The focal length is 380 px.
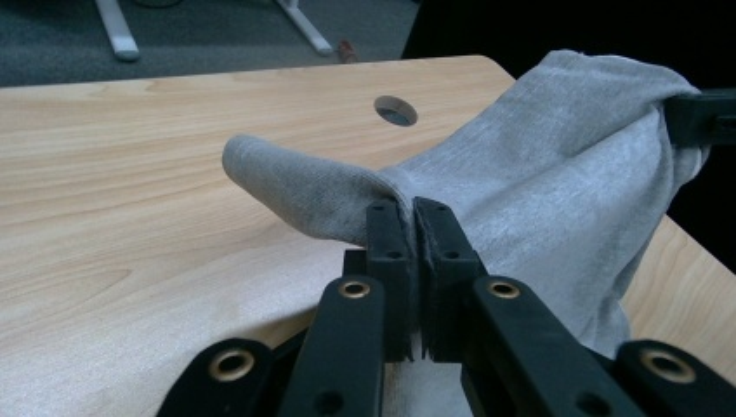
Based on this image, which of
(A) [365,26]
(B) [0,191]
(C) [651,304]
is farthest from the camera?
(A) [365,26]

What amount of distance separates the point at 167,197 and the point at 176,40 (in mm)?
1392

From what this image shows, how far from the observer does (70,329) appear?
0.192m

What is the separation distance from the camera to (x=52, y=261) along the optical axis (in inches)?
8.22

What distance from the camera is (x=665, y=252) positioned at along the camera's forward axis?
1.306ft

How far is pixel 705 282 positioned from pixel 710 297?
0.066ft

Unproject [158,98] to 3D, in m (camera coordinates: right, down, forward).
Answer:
(-0.173, -0.091, 0.309)

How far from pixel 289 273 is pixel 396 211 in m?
0.170

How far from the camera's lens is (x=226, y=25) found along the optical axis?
1533 mm

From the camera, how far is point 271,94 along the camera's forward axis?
0.356 meters

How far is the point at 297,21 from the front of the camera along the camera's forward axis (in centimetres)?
167.7

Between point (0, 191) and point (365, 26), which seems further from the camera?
point (365, 26)

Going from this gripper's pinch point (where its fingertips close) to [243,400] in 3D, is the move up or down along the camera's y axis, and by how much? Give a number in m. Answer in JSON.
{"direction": "down", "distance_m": 0.019}

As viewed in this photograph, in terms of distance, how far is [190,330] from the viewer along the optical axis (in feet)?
0.687

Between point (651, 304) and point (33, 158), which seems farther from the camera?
point (651, 304)

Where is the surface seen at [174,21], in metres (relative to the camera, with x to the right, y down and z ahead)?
(-0.746, -0.721, 1.439)

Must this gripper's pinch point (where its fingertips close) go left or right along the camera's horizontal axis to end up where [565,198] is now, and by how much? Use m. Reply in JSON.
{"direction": "right", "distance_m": 0.058}

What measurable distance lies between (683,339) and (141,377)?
0.413 meters

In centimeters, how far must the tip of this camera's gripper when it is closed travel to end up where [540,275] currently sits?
5.3

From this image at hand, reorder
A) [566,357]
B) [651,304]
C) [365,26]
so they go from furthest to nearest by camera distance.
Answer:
1. [365,26]
2. [651,304]
3. [566,357]

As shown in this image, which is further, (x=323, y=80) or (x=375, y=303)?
(x=323, y=80)

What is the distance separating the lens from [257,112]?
33.6 cm

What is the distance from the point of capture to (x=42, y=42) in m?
1.161

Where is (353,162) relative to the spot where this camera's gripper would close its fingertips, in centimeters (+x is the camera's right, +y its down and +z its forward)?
(-2.3, -4.9, 22.1)

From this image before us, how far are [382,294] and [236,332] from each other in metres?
0.177

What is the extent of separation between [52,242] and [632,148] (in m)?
0.304

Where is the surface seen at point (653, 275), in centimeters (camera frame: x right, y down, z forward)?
(28.1, 6.5, 36.8)
